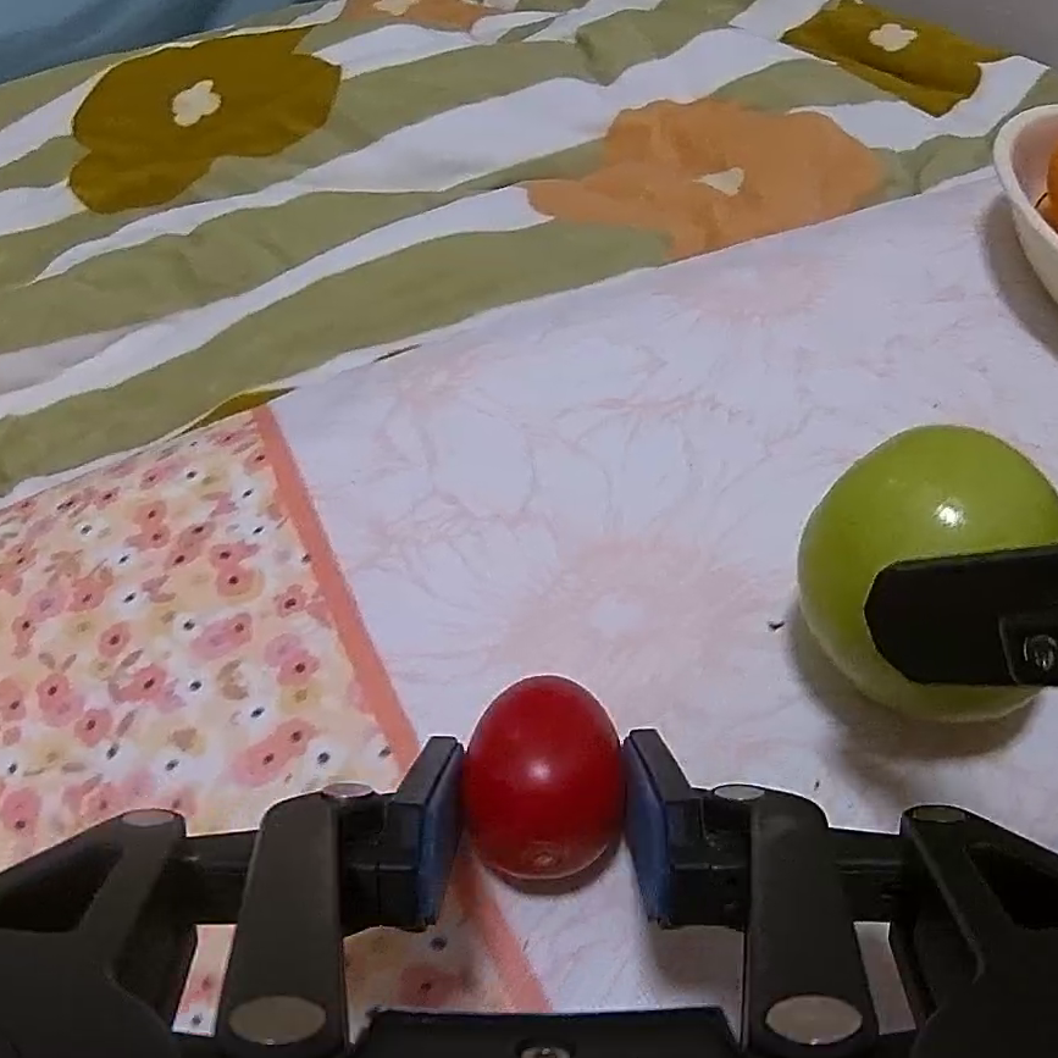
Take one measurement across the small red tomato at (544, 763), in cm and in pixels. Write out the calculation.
Real size ≈ 3.6 cm
Opposite edges: (544, 676), (544, 891)
Apparent size = 891 − 676 = 215 px
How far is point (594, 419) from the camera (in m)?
0.23
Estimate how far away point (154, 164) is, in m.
0.69
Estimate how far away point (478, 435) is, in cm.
22.8
